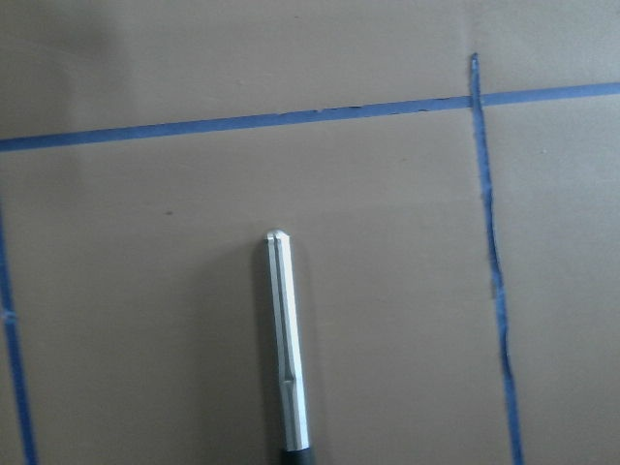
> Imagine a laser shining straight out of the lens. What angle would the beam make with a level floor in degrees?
87
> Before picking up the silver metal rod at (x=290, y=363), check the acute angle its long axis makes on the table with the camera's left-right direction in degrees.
84
